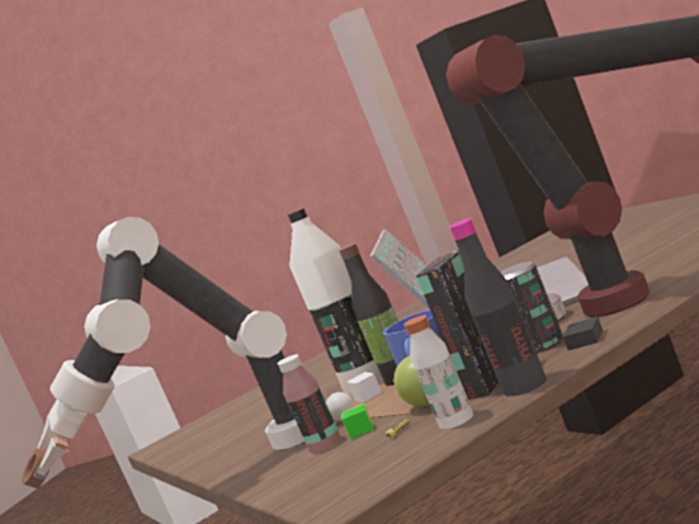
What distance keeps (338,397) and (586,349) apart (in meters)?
0.37

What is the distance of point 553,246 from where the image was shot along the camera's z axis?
2.03 meters

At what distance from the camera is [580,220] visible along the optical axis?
1303 mm

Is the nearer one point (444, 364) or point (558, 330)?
point (444, 364)

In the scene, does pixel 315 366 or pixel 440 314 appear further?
pixel 315 366

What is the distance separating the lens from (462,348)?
1199 mm

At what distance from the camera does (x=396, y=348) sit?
1358 mm

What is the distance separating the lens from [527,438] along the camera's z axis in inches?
108.50

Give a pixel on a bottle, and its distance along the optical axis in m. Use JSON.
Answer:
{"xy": [308, 406], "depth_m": 1.261}

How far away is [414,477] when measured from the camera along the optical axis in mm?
1030

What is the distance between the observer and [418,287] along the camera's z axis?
5.062ft

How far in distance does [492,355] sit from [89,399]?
519 mm

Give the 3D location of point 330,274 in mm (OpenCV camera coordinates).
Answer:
(-30, 21, 1464)

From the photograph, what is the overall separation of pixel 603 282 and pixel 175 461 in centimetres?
77.0

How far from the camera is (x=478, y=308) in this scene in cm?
114.3

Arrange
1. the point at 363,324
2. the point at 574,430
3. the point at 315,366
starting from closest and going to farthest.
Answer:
the point at 363,324 < the point at 315,366 < the point at 574,430

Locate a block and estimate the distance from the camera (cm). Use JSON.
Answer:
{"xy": [357, 421], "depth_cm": 126.0}

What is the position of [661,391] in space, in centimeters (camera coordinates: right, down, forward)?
(92.9, 38.6, 266.0)

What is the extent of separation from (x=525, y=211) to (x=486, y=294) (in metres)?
1.40

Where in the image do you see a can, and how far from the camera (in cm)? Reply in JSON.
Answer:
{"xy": [534, 305], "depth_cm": 128.1}
